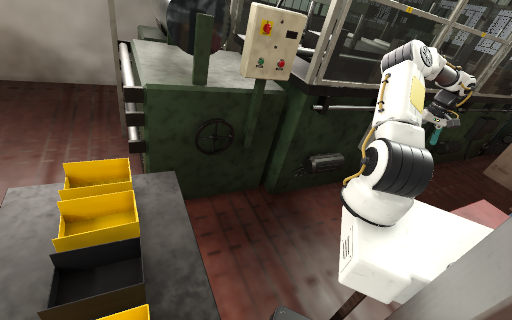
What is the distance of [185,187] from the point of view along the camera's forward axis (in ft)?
5.75

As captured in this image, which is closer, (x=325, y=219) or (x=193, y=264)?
(x=193, y=264)

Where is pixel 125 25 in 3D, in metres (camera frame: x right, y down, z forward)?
(-1.512, -1.558, 2.816)

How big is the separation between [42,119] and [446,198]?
13.810 ft

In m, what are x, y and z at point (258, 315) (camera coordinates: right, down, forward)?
(0.014, 0.842, 1.316)

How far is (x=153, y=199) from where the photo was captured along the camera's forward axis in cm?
100.5

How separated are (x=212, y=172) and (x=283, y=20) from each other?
3.509 ft

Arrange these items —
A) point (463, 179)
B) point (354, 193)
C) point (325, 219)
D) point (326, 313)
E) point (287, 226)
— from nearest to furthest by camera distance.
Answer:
1. point (354, 193)
2. point (326, 313)
3. point (287, 226)
4. point (325, 219)
5. point (463, 179)

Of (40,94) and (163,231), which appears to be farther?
(40,94)

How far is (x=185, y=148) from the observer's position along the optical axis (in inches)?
61.00

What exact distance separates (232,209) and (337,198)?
1.03 meters

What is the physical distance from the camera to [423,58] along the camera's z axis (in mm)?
530

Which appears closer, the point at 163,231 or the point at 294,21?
the point at 163,231

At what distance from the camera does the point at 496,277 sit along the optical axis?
0.944ft

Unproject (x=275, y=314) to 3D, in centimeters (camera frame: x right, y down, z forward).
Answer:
(8.9, 70.3, 110.6)

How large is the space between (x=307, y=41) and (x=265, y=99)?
1.03 m

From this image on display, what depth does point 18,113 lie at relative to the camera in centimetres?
224.8

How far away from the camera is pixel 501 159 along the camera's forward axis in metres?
3.28

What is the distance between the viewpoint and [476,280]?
12.27 inches

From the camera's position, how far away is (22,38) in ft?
8.26

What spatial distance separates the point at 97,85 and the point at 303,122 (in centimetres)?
274.3

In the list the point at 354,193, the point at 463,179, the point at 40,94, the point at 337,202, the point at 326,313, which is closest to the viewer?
the point at 354,193

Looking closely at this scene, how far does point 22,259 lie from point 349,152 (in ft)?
7.15
